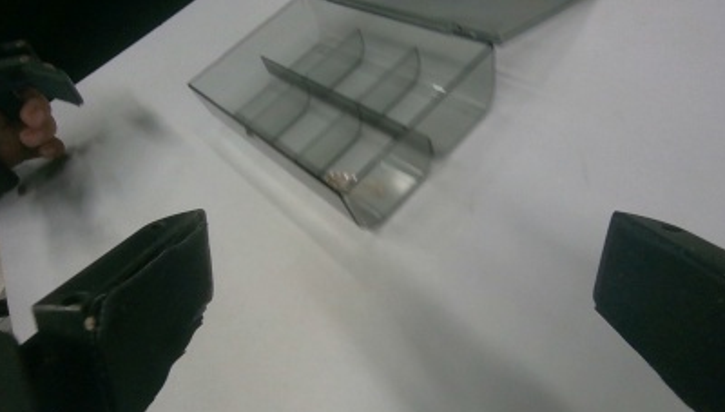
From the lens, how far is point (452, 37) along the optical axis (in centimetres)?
23.7

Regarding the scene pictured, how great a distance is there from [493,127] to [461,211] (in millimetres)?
62

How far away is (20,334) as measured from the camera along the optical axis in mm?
265

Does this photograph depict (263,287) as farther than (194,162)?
No

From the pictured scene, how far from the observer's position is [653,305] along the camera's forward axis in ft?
0.246

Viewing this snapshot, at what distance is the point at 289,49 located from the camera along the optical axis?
332 millimetres

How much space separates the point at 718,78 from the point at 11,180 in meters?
0.523

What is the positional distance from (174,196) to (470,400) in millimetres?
244

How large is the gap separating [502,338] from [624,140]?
0.127 meters

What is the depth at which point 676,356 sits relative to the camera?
70 mm

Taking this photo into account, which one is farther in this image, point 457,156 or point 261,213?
point 261,213

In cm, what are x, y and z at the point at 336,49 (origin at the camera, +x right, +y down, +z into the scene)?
(-2.0, -11.7, 29.4)

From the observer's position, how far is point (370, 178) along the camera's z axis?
0.643 feet

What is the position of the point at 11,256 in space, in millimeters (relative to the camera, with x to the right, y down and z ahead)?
(-283, 41, 316)

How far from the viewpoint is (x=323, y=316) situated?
0.682 ft

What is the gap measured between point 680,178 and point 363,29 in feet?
0.736

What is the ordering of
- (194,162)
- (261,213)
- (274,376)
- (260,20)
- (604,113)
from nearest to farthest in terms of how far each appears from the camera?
(274,376)
(604,113)
(261,213)
(194,162)
(260,20)

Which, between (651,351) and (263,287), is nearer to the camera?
(651,351)

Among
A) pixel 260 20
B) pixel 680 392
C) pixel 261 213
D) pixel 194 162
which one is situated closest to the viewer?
pixel 680 392

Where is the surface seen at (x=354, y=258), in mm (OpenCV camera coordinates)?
(-5, 29, 221)

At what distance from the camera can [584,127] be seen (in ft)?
0.727

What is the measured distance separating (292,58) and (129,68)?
23.2cm

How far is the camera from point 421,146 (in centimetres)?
21.5
